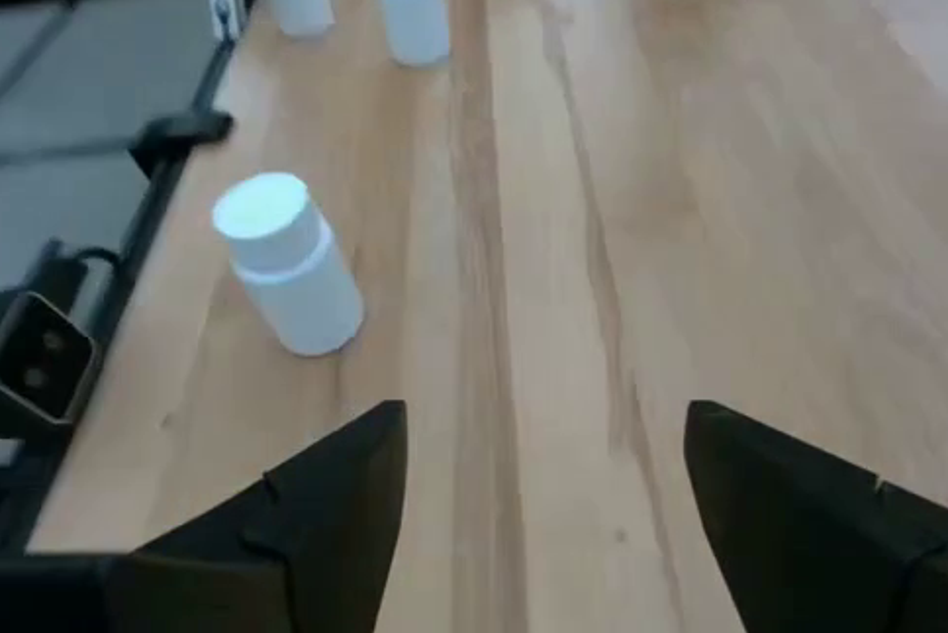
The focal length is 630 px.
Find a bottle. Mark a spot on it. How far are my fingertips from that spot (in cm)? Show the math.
Where the fingertips would meet: at (542, 425), depth ≈ 10.9 cm
Bottle: at (273, 226), depth ≈ 22.5 cm
Forward = object depth - fingertip depth = 22.5 - 10.9 = 11.6 cm
Right of the fingertips ≈ -8.5 cm
Down from the fingertips ≈ -5.1 cm
Total distance = √(forward² + right² + down²) = √(11.6² + (-8.5)² + (-5.1)²) = 15.3 cm
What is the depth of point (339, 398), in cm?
25.9
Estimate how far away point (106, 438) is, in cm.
26.0
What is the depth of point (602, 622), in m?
0.196
